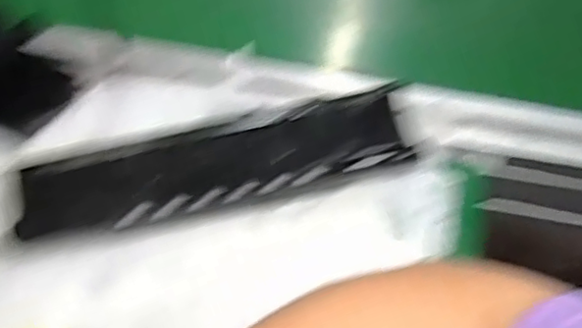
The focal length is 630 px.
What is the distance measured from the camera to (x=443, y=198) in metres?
0.376

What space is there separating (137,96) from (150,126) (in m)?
0.032

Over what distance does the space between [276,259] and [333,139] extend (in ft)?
0.276

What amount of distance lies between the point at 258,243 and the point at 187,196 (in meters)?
0.053

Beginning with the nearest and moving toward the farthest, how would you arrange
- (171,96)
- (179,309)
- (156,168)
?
(179,309) → (156,168) → (171,96)

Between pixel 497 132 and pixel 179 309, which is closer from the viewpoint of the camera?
pixel 179 309

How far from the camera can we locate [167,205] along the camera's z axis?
1.259ft

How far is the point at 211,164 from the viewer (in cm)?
39.4

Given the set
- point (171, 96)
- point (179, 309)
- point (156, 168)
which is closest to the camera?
point (179, 309)

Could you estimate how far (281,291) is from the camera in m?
0.360

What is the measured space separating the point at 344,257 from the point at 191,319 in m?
0.093

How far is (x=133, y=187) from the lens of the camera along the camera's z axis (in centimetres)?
38.4

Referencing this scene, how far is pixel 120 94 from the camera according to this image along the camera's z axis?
43.7cm

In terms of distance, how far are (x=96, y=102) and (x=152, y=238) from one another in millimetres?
115

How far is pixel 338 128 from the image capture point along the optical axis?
1.304 feet

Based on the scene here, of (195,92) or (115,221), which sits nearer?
(115,221)

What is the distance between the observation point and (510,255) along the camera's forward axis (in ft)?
3.288

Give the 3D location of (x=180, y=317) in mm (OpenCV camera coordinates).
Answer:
(-60, 84, 345)

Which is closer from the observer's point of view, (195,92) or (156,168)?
(156,168)

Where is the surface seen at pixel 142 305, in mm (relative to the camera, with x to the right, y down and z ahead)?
(-81, 78, 347)

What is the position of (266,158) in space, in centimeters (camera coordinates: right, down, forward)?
(-1.5, -0.3, 39.7)

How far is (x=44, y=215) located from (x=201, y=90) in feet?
0.449

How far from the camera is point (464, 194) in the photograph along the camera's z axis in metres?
0.381
